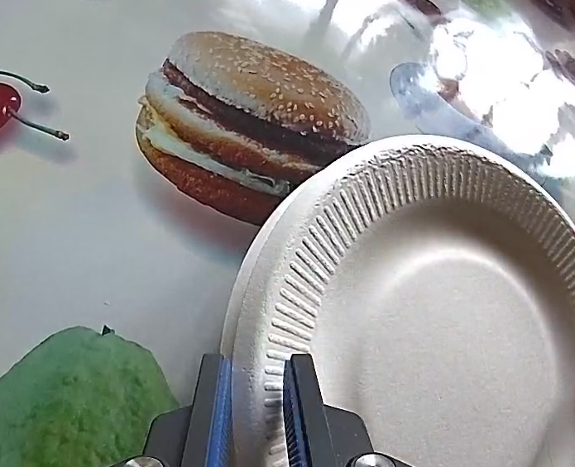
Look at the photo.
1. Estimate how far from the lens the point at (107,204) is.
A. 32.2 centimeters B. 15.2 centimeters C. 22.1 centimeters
B. 15.2 centimeters
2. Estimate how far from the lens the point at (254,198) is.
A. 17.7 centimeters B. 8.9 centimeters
A. 17.7 centimeters
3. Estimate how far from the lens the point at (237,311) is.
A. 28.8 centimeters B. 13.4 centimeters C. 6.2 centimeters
B. 13.4 centimeters
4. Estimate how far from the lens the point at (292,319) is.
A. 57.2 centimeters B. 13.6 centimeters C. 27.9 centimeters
B. 13.6 centimeters
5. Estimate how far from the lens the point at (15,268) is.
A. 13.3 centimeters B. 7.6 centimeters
A. 13.3 centimeters
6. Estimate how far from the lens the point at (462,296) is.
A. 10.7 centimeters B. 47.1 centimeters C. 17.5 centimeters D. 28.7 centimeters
C. 17.5 centimeters
